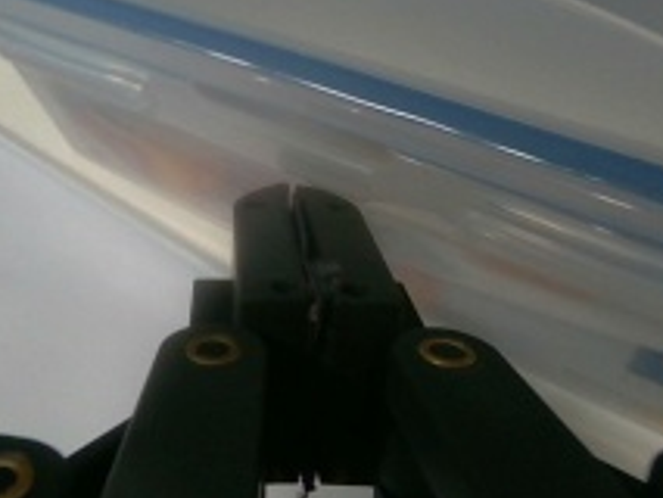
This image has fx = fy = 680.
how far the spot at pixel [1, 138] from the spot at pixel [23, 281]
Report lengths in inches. about 2.3 in
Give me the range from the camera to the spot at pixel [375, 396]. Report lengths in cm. about 8.5 cm
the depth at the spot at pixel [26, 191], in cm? about 19.0 cm
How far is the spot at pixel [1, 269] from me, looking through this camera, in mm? about 177 mm
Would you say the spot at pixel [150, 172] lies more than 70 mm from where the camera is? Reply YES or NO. YES
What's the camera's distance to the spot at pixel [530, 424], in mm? about 69 mm
